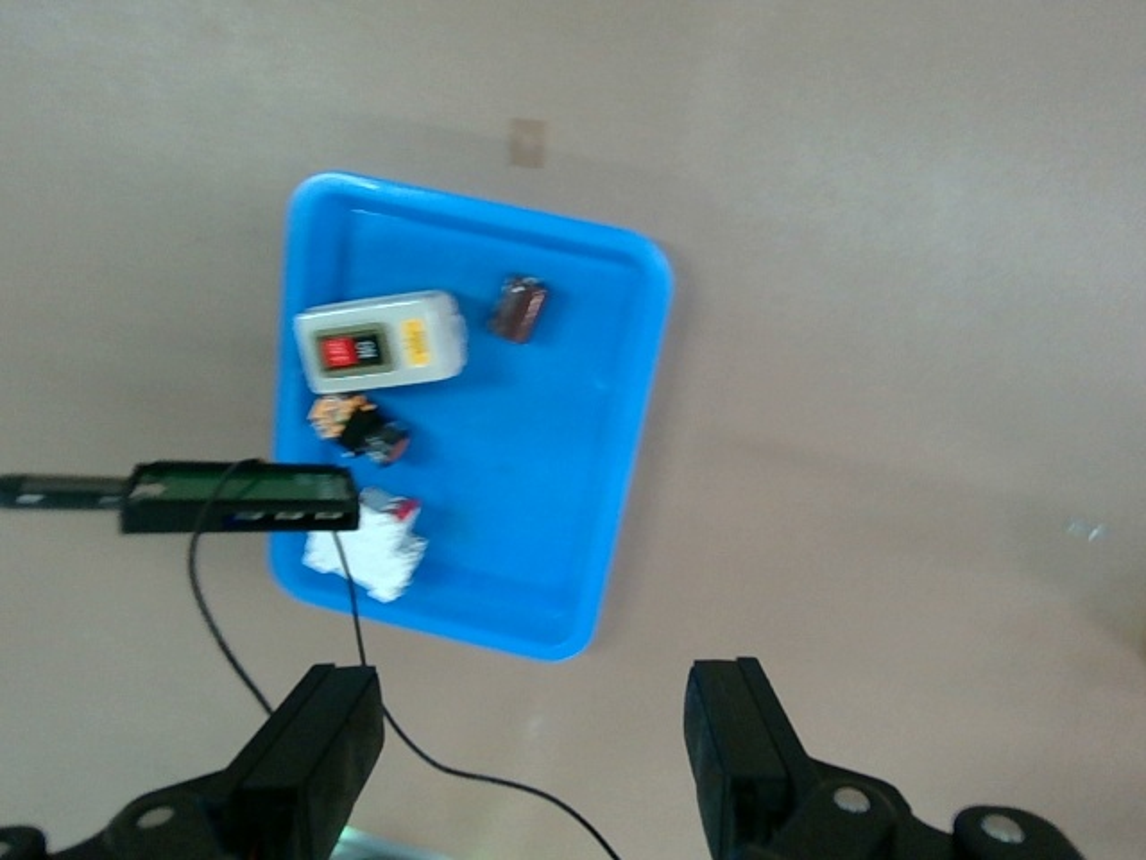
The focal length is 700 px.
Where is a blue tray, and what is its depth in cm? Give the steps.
Pixel: (520, 457)
Edges: (279, 377), (634, 456)
Size in pixels = √((634 − 279)² + (456 − 377)²) = 364 px
True size ≈ 26.1 cm
Distance = focal length × true size / size in pixels = 700 × 26.1 / 364 = 50.2 cm
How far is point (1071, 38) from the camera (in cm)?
40.8
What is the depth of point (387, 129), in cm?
47.0
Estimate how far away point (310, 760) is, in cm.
12.6
